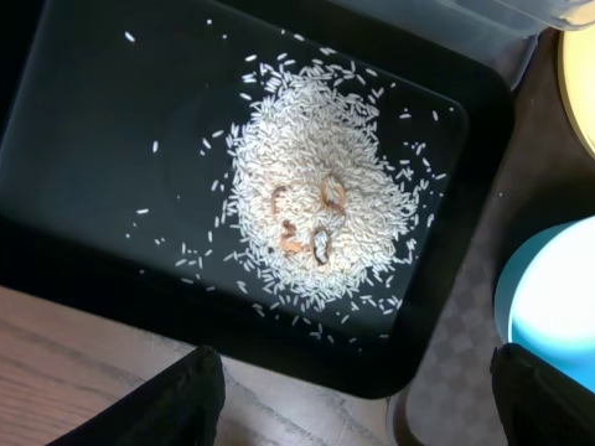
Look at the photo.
How far forward, along the gripper's axis, is the shallow black tray @ [45, 255] from the tips of the jaws? Report lengths in centimeters. A rough figure will do.
=> 13cm
Do you need to move left to be aligned with the shallow black tray @ [45, 255]? Reply YES or NO.
=> YES
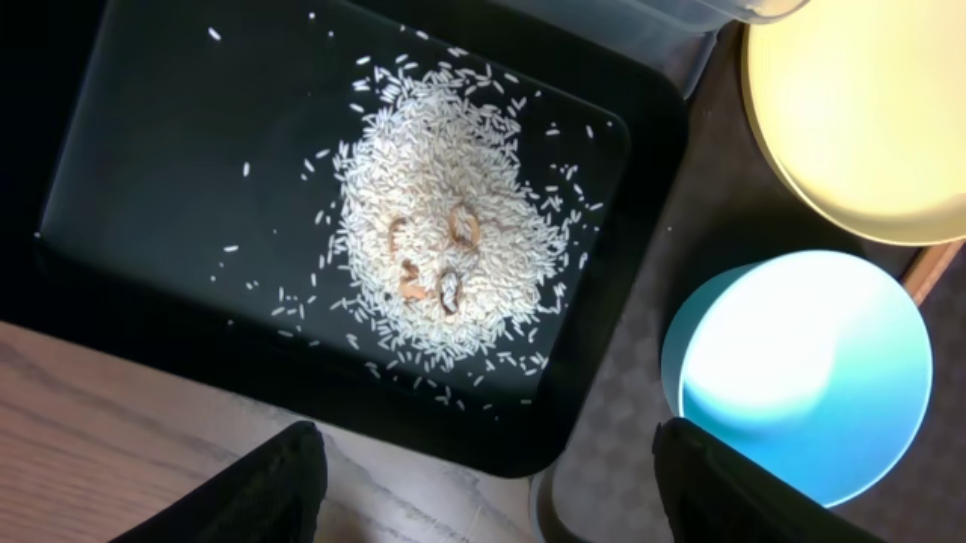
How far forward, along the gripper's axis, is the yellow plate @ [853, 77] from the tips of the jaws? Report lengths in centimeters. A rough figure will do.
=> 19cm
Do you need to move left to be aligned with the yellow plate @ [853, 77]? Reply YES or NO.
=> NO
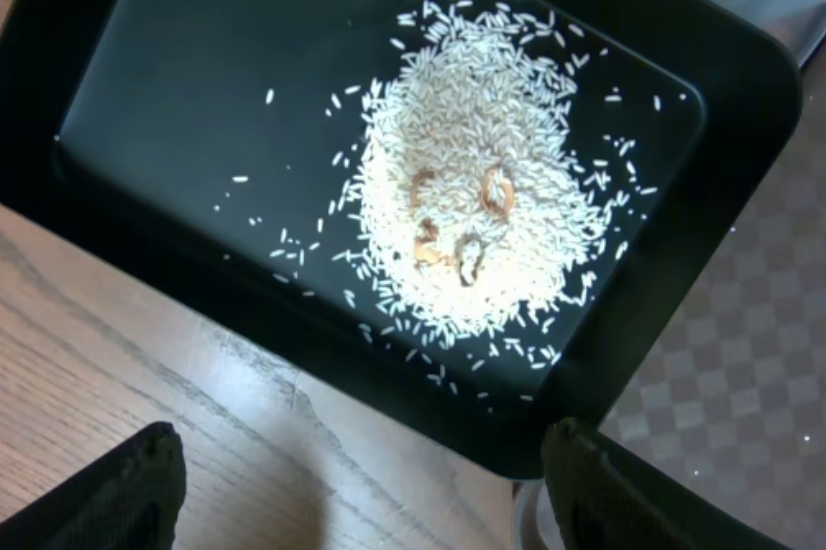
How far forward, along the gripper's axis, is the shallow black tray @ [120, 120] from the tips of the jaws? Report lengths in centimeters. A rough figure will do.
=> 17cm
Do you need to move left to be aligned with the shallow black tray @ [120, 120]? Reply YES or NO.
=> YES
